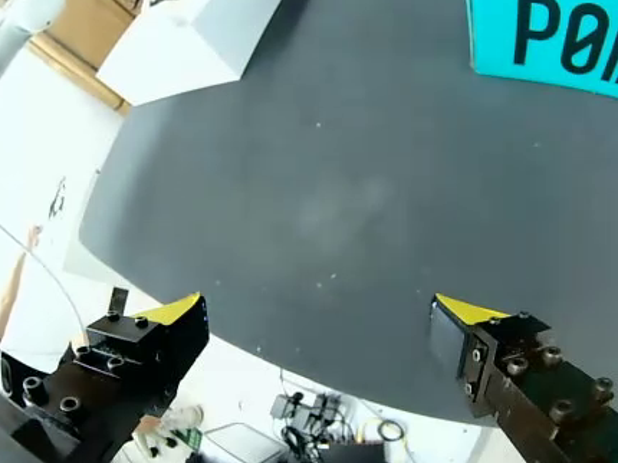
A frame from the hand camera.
[request] Which is closer: the spot at (299, 9), the spot at (372, 283)?
[reply] The spot at (372, 283).
[request] Verify: the spot at (579, 223) has smaller depth from the camera than the spot at (275, 97).
[reply] Yes.
[request] Range to the spot at (105, 145)?
[reply] Roughly 1221mm.
[request] i need the depth for the spot at (296, 10)
[reply] Roughly 472mm.
